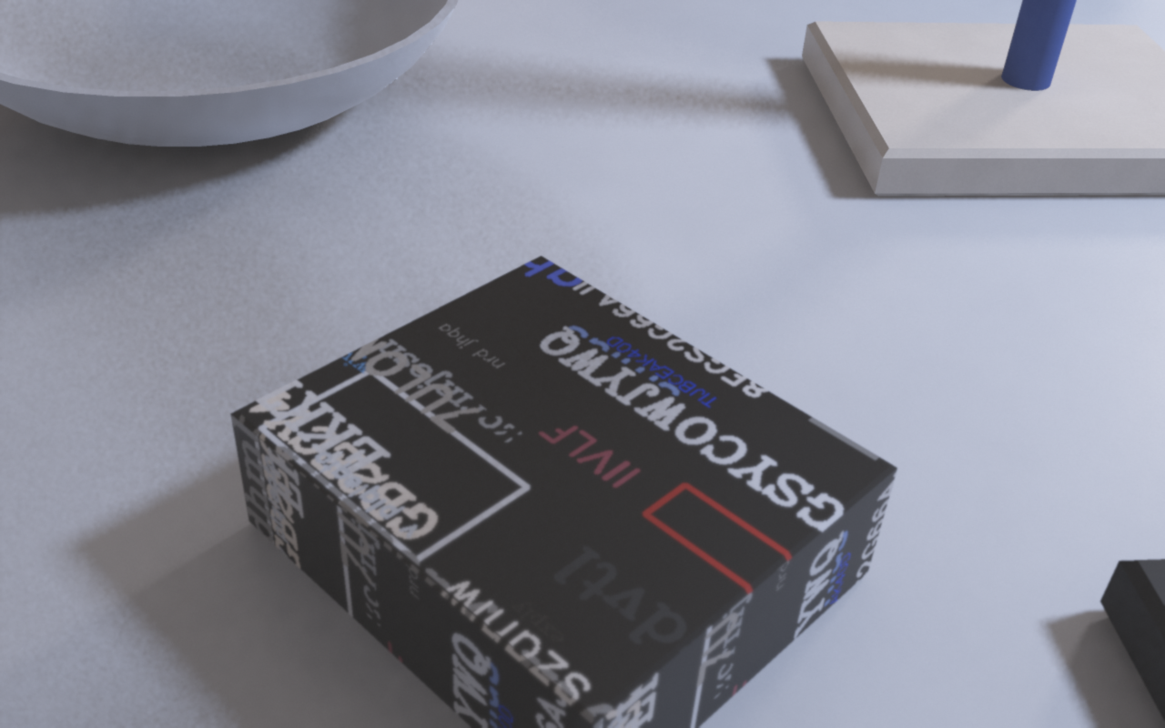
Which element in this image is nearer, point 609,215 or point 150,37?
point 609,215

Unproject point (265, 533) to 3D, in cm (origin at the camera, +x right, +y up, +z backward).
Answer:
(-5.9, -3.2, -22.9)

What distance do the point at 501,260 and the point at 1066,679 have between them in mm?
163

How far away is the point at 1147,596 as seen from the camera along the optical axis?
211 mm

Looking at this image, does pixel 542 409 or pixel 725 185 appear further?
pixel 725 185

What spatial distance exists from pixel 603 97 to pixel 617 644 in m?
0.238

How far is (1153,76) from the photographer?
0.378m

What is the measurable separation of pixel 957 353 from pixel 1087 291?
4.9 cm

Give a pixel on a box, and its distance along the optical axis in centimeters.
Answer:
[561, 507], 20.0 centimeters

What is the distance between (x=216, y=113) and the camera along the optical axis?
0.995 ft

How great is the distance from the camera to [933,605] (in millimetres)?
225

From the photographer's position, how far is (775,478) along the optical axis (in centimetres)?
20.8

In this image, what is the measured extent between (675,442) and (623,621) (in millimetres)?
41

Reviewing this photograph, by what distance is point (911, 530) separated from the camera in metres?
0.240

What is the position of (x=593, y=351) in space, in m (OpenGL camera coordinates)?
(0.002, 0.002, -0.234)

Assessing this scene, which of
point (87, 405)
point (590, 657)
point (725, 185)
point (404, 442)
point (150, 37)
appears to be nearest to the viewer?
point (590, 657)

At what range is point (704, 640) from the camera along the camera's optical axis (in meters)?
0.184

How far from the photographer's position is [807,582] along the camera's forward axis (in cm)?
20.7
